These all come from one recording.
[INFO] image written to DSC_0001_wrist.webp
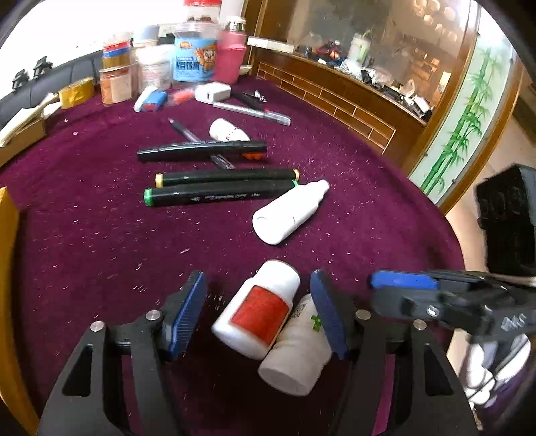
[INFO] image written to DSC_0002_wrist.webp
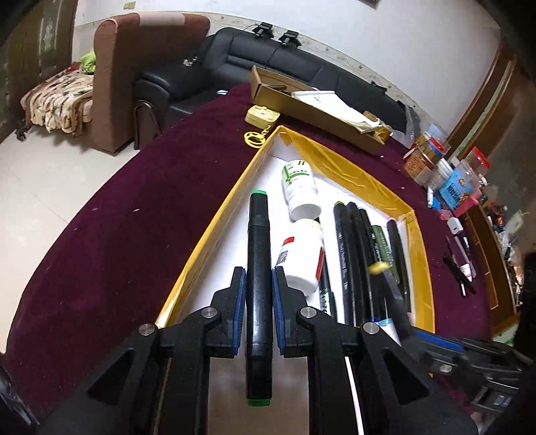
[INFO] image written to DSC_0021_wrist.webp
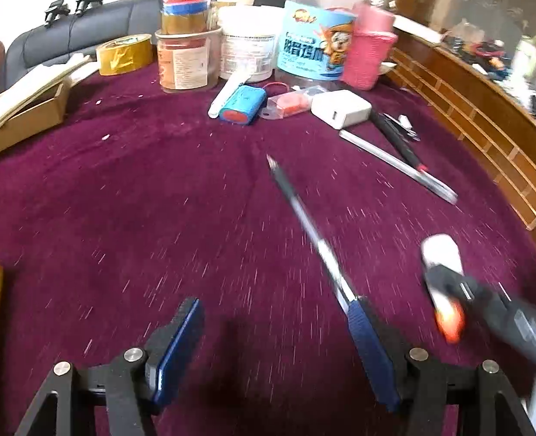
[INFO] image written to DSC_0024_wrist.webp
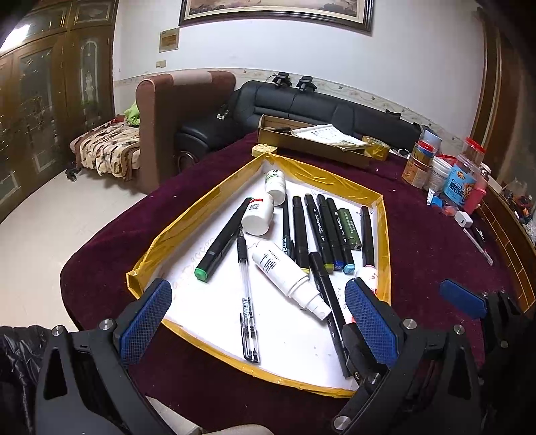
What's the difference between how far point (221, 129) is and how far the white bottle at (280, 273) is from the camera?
~1162 millimetres
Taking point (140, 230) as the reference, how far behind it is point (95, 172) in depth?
~1468 millimetres
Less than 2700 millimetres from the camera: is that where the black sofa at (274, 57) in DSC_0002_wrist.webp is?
yes
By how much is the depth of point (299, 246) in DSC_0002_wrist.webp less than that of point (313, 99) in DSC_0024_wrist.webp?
1228 millimetres
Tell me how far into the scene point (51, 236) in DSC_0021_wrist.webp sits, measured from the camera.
~162 millimetres
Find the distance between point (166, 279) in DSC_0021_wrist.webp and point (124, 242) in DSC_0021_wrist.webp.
~45 millimetres
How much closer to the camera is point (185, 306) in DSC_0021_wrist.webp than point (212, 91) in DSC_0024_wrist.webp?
1305 millimetres
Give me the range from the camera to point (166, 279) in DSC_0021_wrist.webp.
~157 millimetres
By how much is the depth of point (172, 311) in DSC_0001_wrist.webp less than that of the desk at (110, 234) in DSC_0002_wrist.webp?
53 millimetres
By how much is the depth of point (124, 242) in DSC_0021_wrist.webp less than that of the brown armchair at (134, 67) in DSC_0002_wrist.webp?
593 millimetres
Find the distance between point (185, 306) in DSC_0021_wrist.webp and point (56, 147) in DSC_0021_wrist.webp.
~271 millimetres
